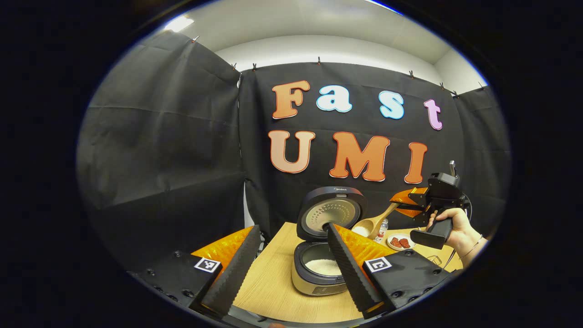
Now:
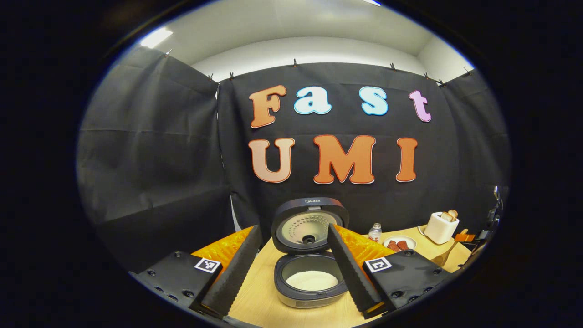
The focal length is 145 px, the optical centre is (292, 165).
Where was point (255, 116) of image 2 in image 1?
[277, 108]
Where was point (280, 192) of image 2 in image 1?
[295, 183]
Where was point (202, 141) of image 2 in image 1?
[222, 128]
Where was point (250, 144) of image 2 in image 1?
[270, 134]
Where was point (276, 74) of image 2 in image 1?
[299, 69]
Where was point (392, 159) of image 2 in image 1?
[403, 161]
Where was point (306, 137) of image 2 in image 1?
[326, 132]
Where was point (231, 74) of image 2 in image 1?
[254, 66]
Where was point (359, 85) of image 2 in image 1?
[379, 88]
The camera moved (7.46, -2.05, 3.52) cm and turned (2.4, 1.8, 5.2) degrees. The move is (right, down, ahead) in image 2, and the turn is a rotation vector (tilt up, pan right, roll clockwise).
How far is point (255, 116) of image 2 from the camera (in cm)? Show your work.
Match in image 1: (277, 108)
Lens distortion: too large to triangulate
Depth ≈ 83.2 cm
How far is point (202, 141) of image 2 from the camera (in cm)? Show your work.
Match in image 1: (222, 128)
Lens distortion: too large to triangulate
Depth ≈ 74.0 cm
